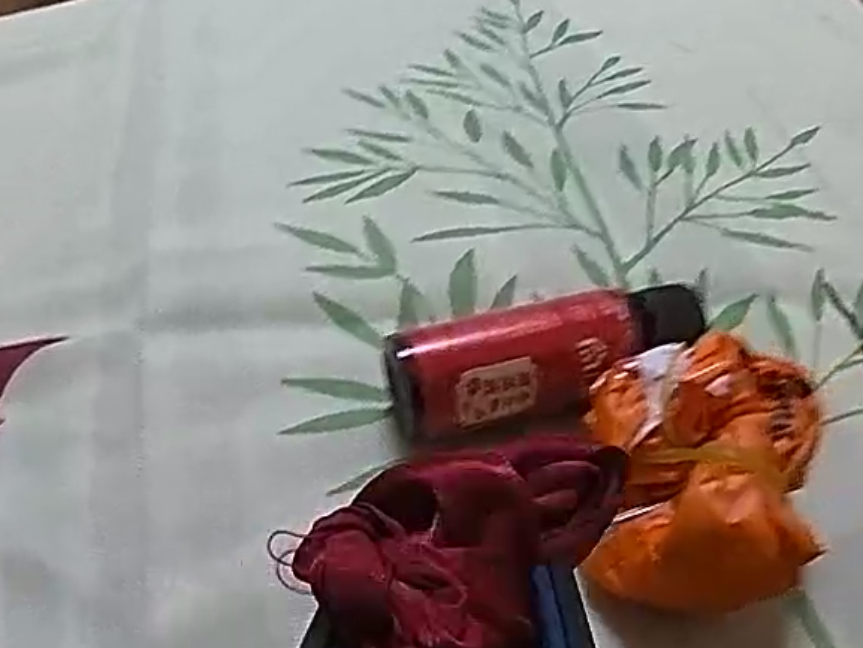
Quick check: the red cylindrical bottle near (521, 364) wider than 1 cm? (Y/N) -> Y.
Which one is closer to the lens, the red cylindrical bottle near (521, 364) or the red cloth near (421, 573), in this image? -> The red cloth.
